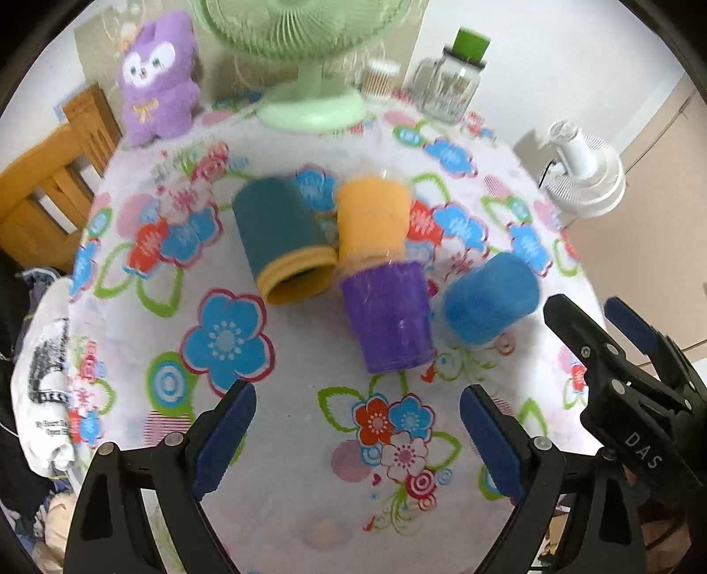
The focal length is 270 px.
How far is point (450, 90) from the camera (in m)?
0.314
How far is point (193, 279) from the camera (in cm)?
22.3
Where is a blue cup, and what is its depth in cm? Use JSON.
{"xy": [497, 293], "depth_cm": 17.6}
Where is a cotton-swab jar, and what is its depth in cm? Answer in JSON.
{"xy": [384, 78], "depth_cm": 33.1}
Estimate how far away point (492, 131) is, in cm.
40.8
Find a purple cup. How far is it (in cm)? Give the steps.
Position in the image: (386, 300)
Edges: (379, 265), (404, 369)
Size in pixels = √((404 - 379)² + (369 - 265)²) = 107 px
Physical size ≈ 7.1 cm
Depth = focal length × physical size / size in pixels = 270 × 7.1 / 107 = 17.9 cm
